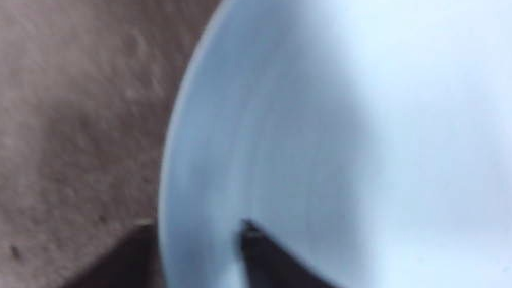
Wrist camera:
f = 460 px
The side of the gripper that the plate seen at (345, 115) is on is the right.
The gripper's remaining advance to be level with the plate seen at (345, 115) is 2cm.
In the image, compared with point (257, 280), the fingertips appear higher.
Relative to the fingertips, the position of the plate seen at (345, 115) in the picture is higher.
